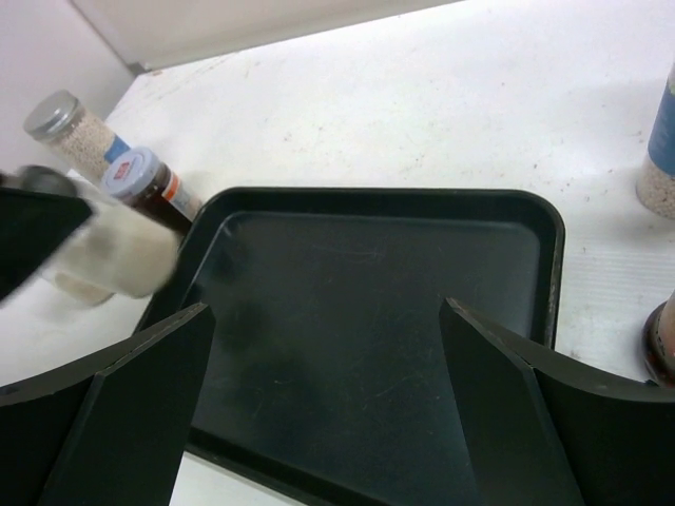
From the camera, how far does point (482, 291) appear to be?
0.299 metres

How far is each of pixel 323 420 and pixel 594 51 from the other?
402 mm

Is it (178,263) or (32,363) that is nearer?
(178,263)

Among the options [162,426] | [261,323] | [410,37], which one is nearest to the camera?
[162,426]

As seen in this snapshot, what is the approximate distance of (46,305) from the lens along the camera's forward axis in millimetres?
497

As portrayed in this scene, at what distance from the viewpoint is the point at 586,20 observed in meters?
0.402

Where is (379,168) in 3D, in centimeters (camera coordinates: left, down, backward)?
(-3.9, -8.6, -40.4)

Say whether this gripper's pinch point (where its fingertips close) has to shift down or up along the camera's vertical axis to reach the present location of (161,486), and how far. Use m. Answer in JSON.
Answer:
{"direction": "down", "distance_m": 0.040}

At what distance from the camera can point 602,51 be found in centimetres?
37.5

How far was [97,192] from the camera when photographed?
0.280m

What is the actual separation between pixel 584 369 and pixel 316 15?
65.1cm

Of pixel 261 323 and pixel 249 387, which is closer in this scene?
pixel 249 387

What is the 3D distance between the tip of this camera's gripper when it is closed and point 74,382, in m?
0.084

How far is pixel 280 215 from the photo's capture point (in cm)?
42.0

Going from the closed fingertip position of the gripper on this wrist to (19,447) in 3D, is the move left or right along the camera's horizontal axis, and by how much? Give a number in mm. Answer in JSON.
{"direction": "left", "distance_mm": 42}

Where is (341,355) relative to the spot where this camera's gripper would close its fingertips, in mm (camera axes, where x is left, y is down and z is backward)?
(-6, 56, -166)

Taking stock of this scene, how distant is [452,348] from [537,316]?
0.543 ft

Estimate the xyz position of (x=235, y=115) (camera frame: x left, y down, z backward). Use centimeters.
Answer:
(13.9, -19.0, -55.6)

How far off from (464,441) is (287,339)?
15.5 cm

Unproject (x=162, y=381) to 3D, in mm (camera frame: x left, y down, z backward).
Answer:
(46, 32, -108)

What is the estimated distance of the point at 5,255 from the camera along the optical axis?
21.8cm

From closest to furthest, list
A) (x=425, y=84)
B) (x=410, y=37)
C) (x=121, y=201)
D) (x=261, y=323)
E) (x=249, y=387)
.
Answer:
(x=249, y=387), (x=261, y=323), (x=121, y=201), (x=425, y=84), (x=410, y=37)

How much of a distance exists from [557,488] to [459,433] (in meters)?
0.201

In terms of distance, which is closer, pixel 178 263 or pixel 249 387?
pixel 249 387

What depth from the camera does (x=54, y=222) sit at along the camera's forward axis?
0.803ft

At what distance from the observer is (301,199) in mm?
399

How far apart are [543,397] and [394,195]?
0.942 feet
